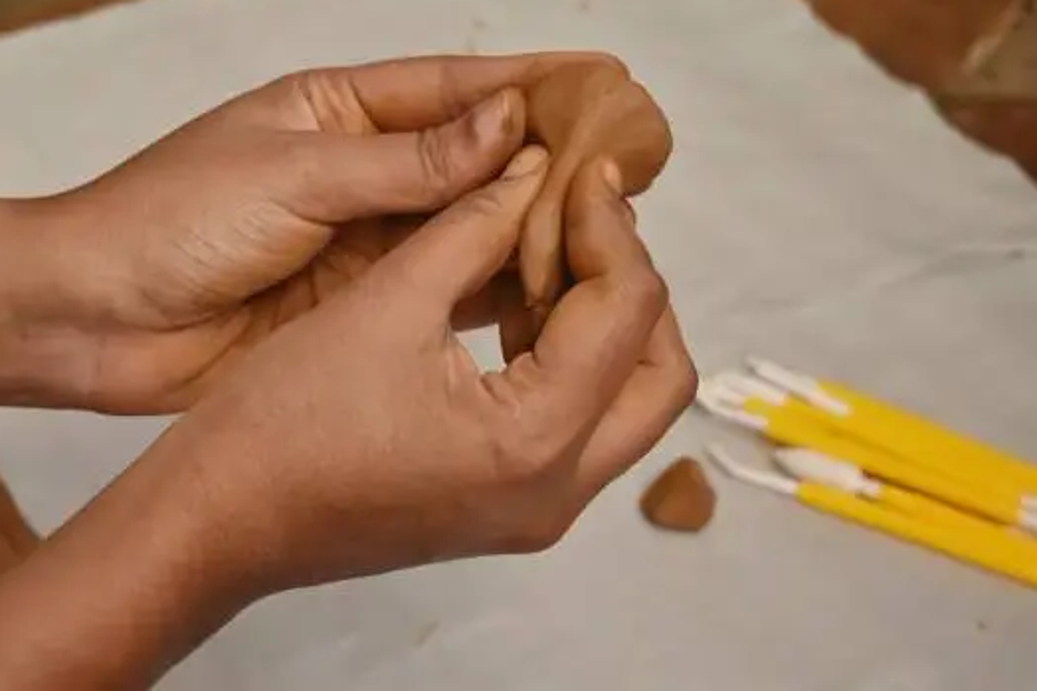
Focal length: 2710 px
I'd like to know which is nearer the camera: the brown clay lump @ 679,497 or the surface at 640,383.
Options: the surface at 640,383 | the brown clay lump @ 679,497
the surface at 640,383
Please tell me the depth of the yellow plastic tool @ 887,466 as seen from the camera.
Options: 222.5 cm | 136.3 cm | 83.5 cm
83.5 cm
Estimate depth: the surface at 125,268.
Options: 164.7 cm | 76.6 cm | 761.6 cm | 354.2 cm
76.6 cm
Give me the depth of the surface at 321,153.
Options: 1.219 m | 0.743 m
0.743 m
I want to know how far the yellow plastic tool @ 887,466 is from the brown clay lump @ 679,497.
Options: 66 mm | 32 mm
66 mm
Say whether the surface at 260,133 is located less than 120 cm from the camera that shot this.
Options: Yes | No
Yes
